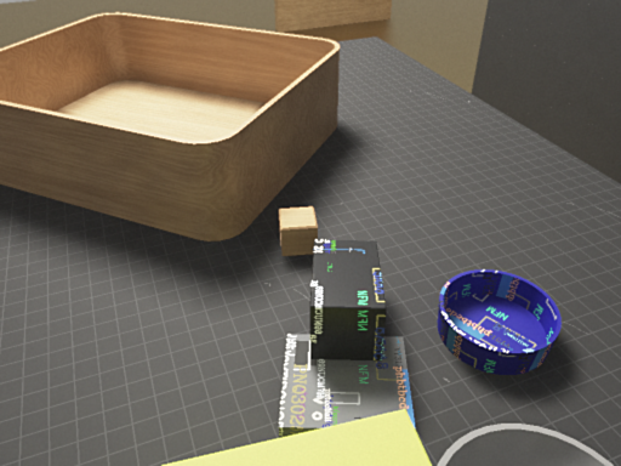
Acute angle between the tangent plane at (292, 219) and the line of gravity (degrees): 90
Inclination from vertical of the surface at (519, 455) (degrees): 37
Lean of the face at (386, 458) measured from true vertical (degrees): 90
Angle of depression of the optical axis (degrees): 37
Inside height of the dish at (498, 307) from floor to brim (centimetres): 1.9
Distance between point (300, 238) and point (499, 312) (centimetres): 14.2
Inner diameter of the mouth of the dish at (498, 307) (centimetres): 6.6
